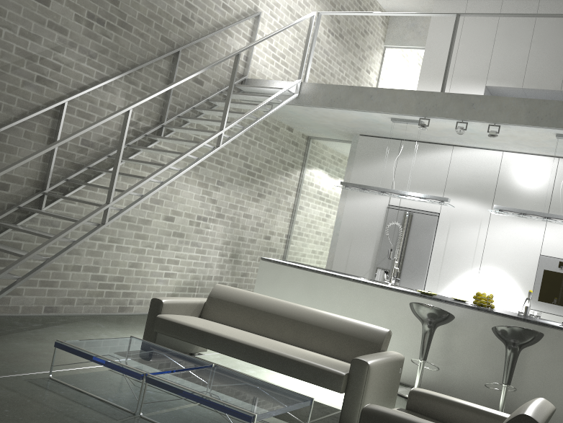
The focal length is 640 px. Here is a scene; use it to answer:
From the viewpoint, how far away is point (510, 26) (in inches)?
424

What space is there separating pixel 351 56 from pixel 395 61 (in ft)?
4.78

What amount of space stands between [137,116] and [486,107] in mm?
3909

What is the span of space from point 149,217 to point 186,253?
923 millimetres

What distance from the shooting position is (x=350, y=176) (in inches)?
373

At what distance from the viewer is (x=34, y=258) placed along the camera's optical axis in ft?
17.2

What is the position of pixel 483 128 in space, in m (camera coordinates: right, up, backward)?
(2.37, 0.97, -7.47)

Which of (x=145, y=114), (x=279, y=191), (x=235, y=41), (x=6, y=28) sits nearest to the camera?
(x=6, y=28)

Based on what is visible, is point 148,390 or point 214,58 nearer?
point 148,390

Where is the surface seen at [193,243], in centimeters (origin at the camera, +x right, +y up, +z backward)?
(-116, -43, -844)

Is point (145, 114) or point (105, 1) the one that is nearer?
point (105, 1)

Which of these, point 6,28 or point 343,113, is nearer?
point 6,28

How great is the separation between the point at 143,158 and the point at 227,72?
1864 millimetres

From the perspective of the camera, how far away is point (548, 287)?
26.1ft

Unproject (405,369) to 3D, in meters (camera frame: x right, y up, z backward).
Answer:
(1.33, -1.68, -6.78)

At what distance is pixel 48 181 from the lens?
6207 millimetres

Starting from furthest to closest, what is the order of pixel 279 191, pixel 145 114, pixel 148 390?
pixel 279 191 > pixel 145 114 > pixel 148 390

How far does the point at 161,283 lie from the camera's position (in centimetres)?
801

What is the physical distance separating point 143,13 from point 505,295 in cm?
559

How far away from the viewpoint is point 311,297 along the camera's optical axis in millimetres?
7429

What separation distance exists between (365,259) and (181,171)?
3601 millimetres

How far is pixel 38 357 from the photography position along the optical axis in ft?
16.0

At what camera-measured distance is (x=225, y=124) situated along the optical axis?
708 cm
